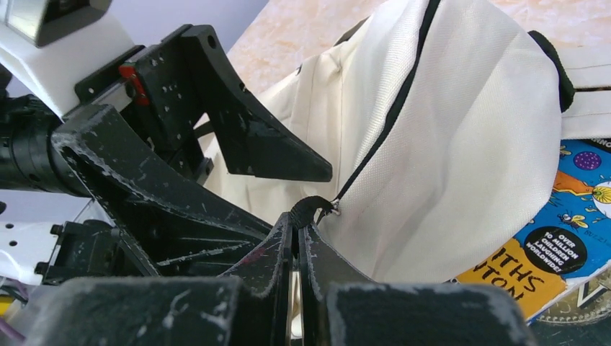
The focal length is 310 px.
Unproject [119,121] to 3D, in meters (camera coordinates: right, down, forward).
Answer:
(-0.069, -0.020, 0.115)

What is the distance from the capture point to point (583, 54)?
0.245 metres

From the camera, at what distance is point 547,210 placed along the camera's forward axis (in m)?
0.210

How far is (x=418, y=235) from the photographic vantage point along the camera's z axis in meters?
0.194

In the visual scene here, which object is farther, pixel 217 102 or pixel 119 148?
pixel 217 102

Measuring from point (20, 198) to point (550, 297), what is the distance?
0.814 metres

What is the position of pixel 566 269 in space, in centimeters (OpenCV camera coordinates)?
(16.2, 5.9, 19.0)

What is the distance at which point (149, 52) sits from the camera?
0.147 metres

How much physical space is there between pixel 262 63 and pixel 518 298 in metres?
0.548

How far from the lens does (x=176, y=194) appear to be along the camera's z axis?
0.127 metres

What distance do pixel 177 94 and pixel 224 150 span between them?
0.176ft

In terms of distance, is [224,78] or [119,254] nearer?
[224,78]

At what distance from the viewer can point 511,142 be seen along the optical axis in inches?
7.13

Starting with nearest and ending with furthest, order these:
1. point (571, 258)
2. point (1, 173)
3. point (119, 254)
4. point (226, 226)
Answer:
point (226, 226), point (1, 173), point (571, 258), point (119, 254)

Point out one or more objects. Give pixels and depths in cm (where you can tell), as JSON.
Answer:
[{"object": "metal zipper slider", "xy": [335, 209]}, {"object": "student bag", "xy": [447, 144]}, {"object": "colourful book", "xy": [555, 252], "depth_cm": 19.8}]

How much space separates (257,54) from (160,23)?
0.208m

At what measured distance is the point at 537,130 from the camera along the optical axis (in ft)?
0.582

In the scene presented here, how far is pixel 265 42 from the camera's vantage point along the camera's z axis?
627mm
